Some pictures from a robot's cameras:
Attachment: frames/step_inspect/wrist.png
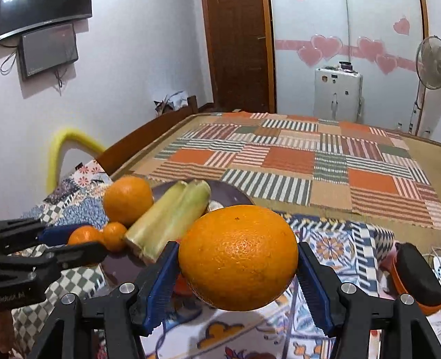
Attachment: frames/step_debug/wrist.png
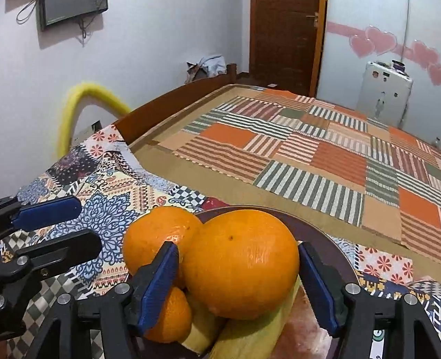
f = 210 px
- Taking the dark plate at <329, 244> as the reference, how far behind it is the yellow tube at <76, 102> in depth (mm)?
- About 786 mm
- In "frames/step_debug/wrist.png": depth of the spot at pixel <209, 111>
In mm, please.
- About 903 mm
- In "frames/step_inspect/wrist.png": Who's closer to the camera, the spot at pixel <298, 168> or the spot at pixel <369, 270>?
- The spot at pixel <369, 270>
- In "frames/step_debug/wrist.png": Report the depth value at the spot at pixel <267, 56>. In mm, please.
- About 2260 mm
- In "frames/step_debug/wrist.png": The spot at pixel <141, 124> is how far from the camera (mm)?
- About 741 mm
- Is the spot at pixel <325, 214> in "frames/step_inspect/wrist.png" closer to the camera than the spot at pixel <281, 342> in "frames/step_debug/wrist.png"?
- No
